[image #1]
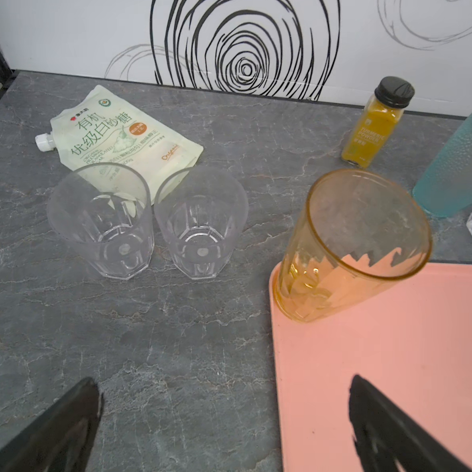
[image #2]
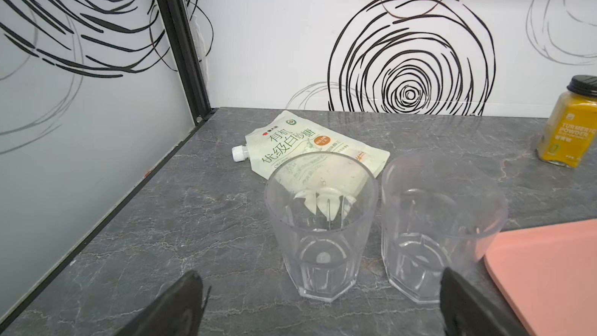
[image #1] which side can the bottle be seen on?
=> right
